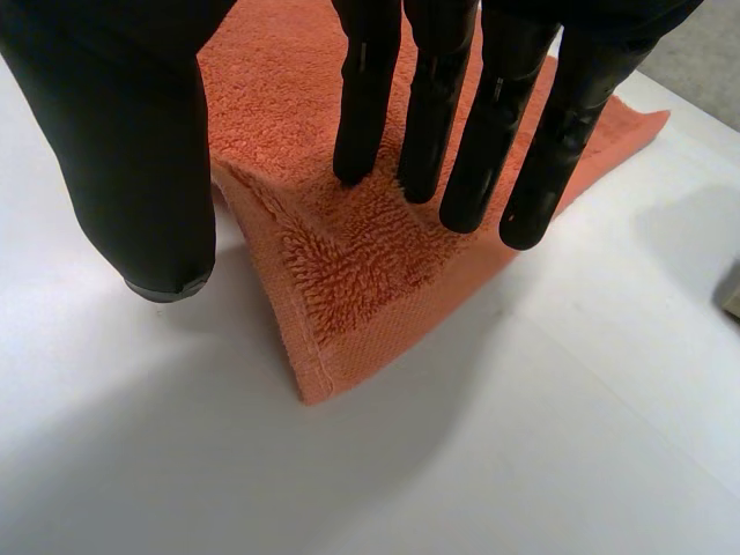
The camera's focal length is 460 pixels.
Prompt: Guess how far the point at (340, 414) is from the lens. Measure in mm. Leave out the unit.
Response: 116

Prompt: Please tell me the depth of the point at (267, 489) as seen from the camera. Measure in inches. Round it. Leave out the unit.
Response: 4

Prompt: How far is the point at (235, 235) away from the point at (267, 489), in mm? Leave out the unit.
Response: 75

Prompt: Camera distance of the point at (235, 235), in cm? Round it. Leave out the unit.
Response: 14

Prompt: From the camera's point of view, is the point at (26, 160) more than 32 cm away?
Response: No.

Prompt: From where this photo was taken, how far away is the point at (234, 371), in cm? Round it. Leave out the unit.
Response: 11

